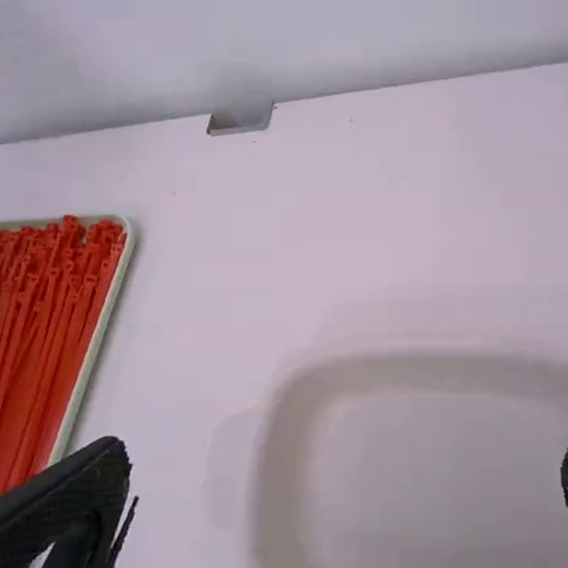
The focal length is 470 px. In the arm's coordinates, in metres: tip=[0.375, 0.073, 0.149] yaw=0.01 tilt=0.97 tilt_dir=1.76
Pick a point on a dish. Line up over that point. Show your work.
Dish: pixel (53, 343)
Going straight down, the gripper lands at: (434, 506)
Gap right in the image ~ -0.279 m
Gap up in the image ~ 0.118 m
Image right, in the arm's axes = (cos(yaw), sin(yaw)) = (cos(0.01), sin(0.01)) = (1.000, 0.010)
Image up, in the arm's axes = (-sin(yaw), cos(yaw)) = (-0.010, 1.000)
Move = gap right * image right + gap up * image up = -0.279 * (1.000, 0.010) + 0.118 * (-0.010, 1.000) = (-0.280, 0.115) m
New position = tip + move = (0.375, 0.073) + (-0.280, 0.115) = (0.095, 0.188) m
Distance to move = sqrt((-0.280)**2 + 0.115**2) = 0.303 m
Lined up before moving (within 0.02 m)? 0.303 >= 0.02, so no
